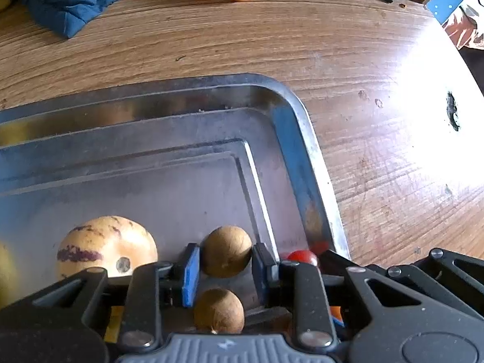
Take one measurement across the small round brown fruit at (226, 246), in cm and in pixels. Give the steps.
Real size ≈ 2.6 cm
Endpoints: (226, 225), (226, 277)
Size in pixels = 277 - 225 = 52 px
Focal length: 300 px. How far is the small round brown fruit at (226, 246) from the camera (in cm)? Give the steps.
Distance from the camera = focal length * real size / size in pixels = 300 * 2.6 / 52 = 15.0 cm
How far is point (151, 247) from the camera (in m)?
0.144
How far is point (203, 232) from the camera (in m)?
0.178
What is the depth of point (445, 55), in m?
0.301
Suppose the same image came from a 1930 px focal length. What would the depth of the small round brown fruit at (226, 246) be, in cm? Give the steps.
Distance from the camera = focal length * real size / size in pixels = 1930 * 2.6 / 52 = 96.5 cm
